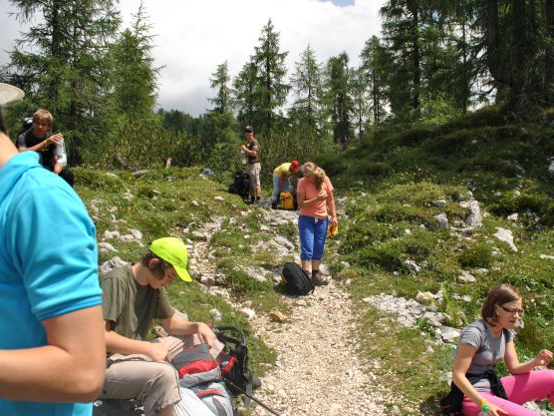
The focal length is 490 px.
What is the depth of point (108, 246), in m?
8.305
